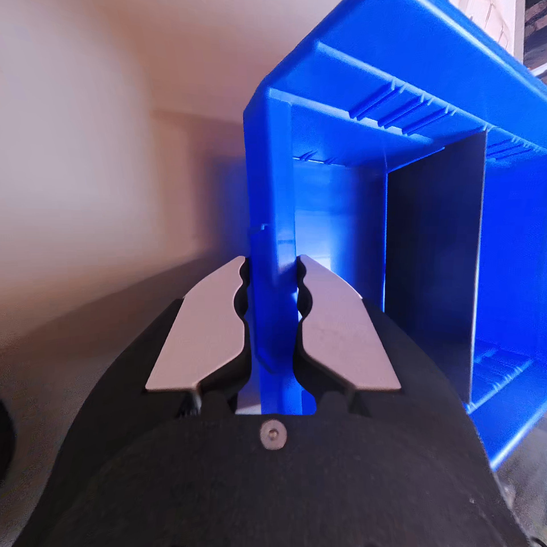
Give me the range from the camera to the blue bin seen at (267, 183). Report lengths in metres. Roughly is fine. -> I'd say 0.11 m.
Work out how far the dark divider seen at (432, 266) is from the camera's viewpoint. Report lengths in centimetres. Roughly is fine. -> Roughly 18 cm from the viewpoint.
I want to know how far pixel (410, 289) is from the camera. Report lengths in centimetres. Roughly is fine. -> Close to 20 cm.
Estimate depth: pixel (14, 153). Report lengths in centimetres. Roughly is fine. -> Close to 10 cm.
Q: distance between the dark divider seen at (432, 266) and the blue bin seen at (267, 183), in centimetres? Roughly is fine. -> Close to 15 cm.
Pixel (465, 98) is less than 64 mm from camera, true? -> nope
